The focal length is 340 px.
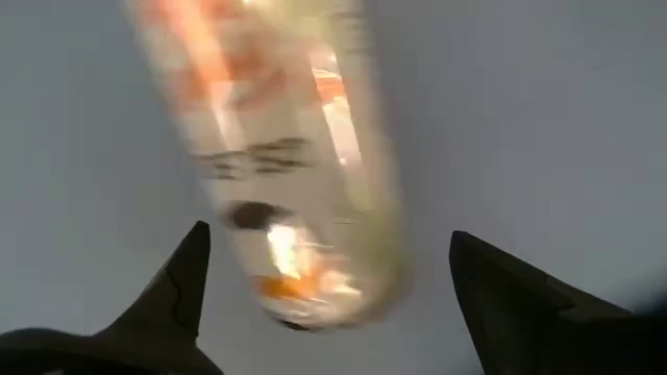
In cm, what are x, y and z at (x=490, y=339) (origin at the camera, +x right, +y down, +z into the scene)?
(3.9, 3.8, 8.3)

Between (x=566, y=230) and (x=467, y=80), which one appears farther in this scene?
(x=566, y=230)

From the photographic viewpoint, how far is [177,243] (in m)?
0.154

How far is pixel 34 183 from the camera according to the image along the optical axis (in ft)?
0.465

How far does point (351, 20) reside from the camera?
4.98 inches

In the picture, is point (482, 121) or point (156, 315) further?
point (482, 121)

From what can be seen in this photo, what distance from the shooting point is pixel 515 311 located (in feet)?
0.238

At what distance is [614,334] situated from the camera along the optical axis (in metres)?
0.049

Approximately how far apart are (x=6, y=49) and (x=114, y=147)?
0.048 metres

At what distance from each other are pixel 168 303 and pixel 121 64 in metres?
0.103

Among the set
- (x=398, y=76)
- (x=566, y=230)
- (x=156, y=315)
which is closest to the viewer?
(x=156, y=315)

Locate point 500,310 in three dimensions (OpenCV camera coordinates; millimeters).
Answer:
(39, 29, 79)

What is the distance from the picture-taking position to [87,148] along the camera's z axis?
138 millimetres

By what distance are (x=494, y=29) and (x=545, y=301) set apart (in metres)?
0.106

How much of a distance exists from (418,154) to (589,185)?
0.266 ft

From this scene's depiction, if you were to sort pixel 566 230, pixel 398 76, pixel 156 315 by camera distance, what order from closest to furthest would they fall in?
pixel 156 315, pixel 398 76, pixel 566 230

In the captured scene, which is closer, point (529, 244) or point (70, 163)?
point (70, 163)

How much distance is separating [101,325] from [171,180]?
0.089 metres

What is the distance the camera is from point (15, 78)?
0.128 metres

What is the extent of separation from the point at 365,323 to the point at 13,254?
0.552ft

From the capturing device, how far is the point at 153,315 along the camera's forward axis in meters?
0.064

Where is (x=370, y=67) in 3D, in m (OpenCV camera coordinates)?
(0.014, -0.047, 0.131)

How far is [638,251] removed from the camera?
0.164 m
